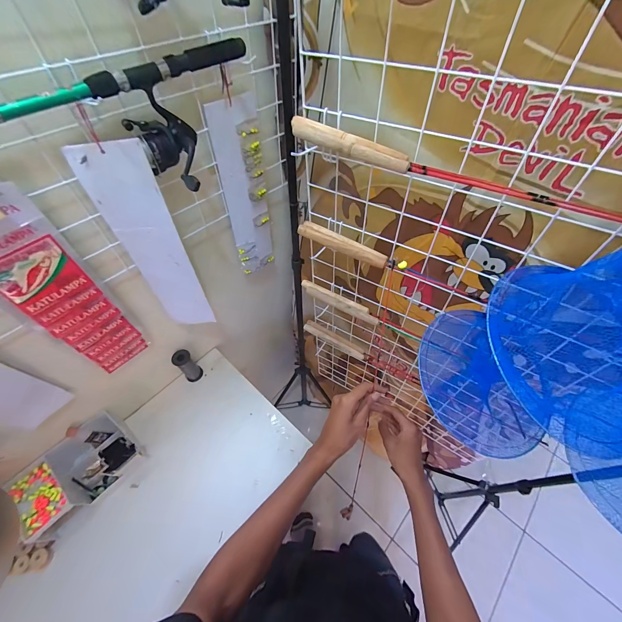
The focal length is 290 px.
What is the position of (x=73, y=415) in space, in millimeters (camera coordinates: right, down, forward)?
(-565, 249, 687)

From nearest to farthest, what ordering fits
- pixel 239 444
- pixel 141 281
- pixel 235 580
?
1. pixel 235 580
2. pixel 141 281
3. pixel 239 444

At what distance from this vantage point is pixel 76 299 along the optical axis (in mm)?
490

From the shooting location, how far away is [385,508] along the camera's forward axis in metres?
1.18

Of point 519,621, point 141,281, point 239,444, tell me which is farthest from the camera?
point 519,621

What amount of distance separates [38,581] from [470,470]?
156.4cm

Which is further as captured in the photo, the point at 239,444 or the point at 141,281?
the point at 239,444

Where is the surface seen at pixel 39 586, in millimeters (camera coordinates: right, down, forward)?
(-568, 576, 605)

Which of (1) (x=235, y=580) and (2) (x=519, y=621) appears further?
(2) (x=519, y=621)

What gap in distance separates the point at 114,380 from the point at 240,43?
0.75m

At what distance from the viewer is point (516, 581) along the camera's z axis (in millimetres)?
1151

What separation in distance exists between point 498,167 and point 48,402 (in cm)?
89.2

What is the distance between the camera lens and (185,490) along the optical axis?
2.343ft

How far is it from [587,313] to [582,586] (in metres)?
1.47

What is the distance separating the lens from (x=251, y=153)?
57.6 centimetres

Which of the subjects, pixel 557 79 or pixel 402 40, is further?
pixel 402 40

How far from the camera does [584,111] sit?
32.3 cm

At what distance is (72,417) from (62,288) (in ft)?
1.32

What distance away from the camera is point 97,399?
0.71 metres

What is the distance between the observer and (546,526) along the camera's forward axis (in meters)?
1.27

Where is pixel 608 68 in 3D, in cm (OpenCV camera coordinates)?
(30.3, -24.7, 29.5)

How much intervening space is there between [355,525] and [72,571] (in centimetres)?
96.6

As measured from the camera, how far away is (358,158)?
1.254 feet
